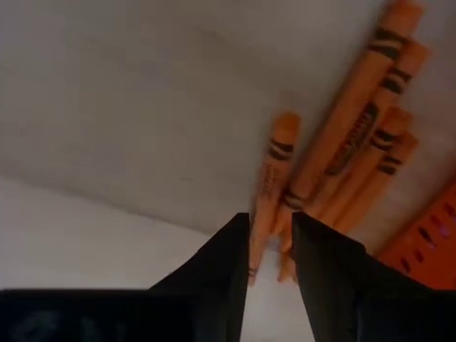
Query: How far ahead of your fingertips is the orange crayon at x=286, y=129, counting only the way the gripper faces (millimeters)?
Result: 7 millimeters
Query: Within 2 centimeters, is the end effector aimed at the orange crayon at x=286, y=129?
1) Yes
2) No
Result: 2
